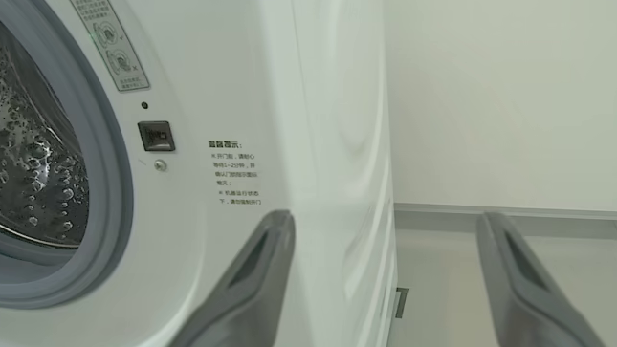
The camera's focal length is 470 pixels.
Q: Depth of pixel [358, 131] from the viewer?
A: Somewhere near 48.0 cm.
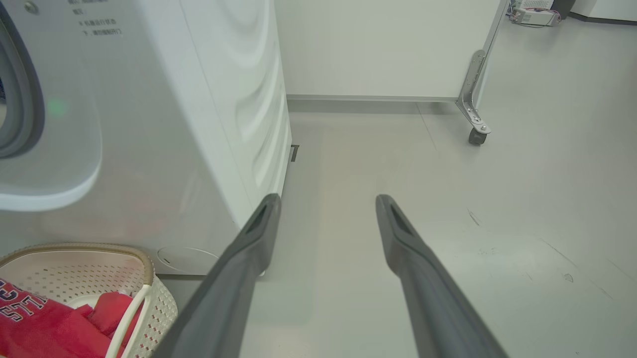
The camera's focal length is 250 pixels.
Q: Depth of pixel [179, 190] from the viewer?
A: Somewhere near 27.1 cm.
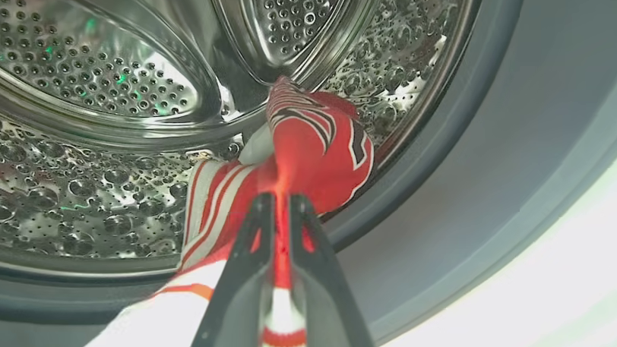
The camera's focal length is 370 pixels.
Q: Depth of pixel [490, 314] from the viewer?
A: Somewhere near 19.4 cm.
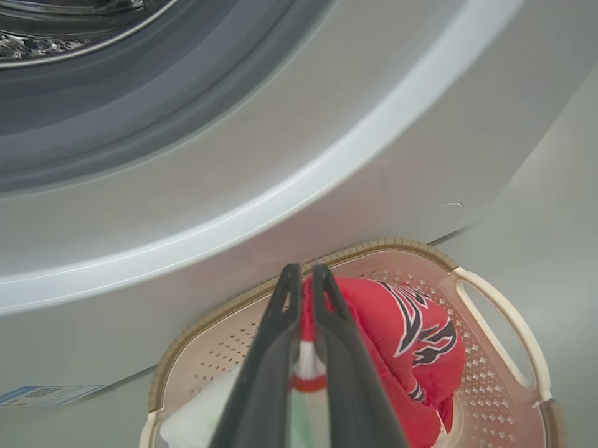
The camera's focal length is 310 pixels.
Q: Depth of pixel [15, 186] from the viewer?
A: Somewhere near 12.9 cm.
